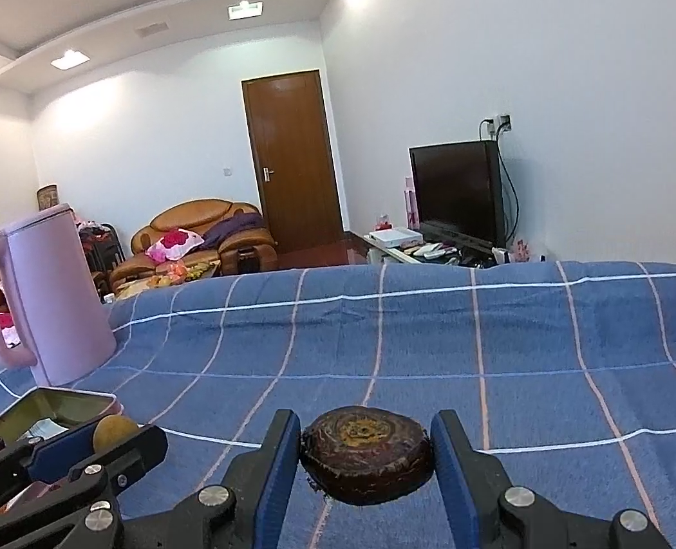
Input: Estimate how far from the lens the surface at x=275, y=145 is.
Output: Maybe 418.3 centimeters.
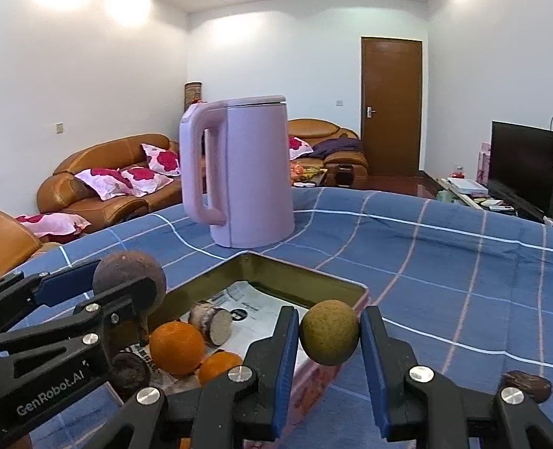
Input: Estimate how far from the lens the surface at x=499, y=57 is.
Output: Maybe 161.3 centimeters.
